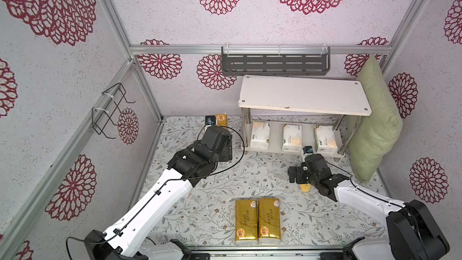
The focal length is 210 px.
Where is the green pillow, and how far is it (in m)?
(373, 135), 0.776 m
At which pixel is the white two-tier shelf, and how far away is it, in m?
(343, 97), 0.826 m
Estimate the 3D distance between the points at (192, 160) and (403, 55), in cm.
101.5
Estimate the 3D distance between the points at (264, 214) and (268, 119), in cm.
58.7
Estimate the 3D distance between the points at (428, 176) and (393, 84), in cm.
44.2
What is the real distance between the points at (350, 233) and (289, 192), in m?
0.28
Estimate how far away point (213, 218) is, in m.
0.87
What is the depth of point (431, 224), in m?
0.45
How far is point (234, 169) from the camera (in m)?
1.02
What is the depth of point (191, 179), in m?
0.48
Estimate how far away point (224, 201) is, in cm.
91.1
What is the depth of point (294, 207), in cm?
89.6
